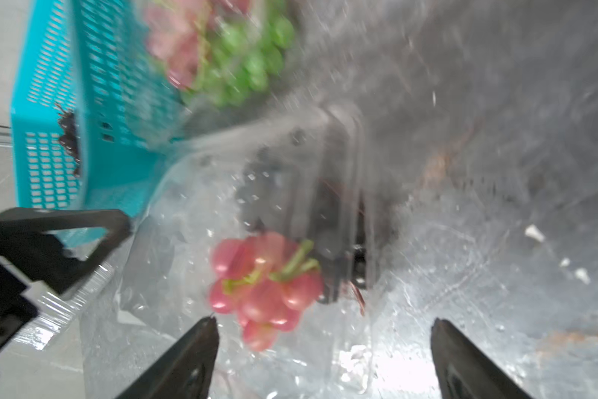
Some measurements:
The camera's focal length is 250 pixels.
How much does the wrist need to advance for the fingertips to be even with the teal basket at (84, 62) in cm? -> Roughly 17.0 centimetres
left or right to line up w/ the teal basket? -> Left
In the camera's picture, would you move the gripper up or down to point at the teal basket? -> Up
